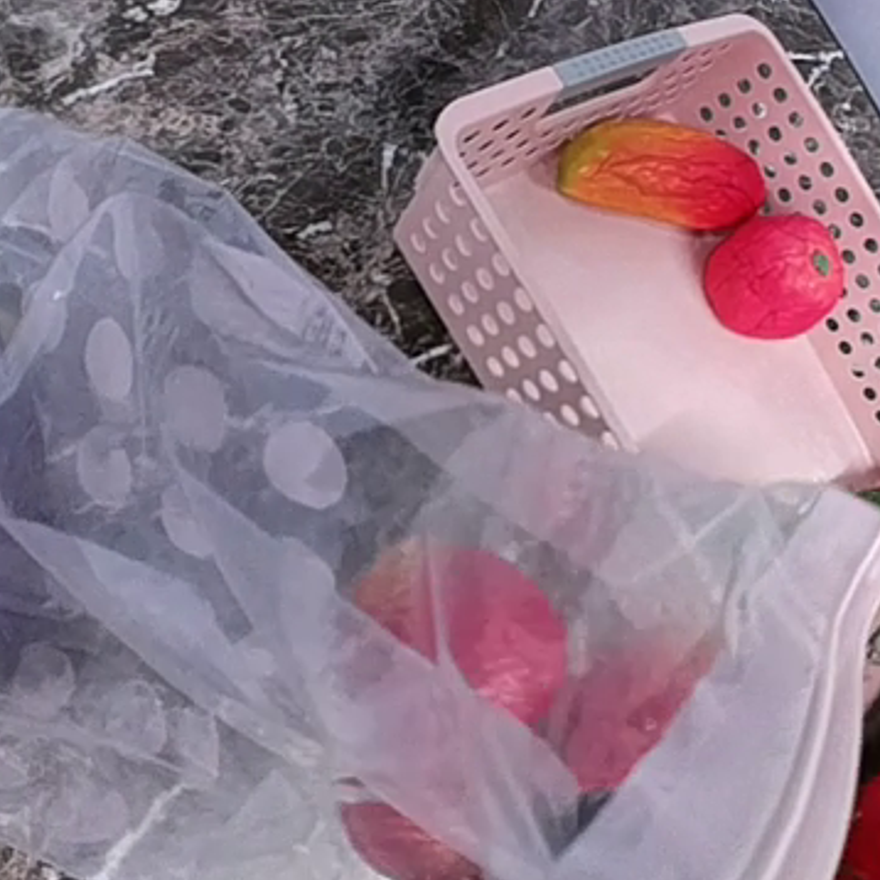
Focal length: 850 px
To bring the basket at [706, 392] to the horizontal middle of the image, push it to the left.
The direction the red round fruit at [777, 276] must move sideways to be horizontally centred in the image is left.
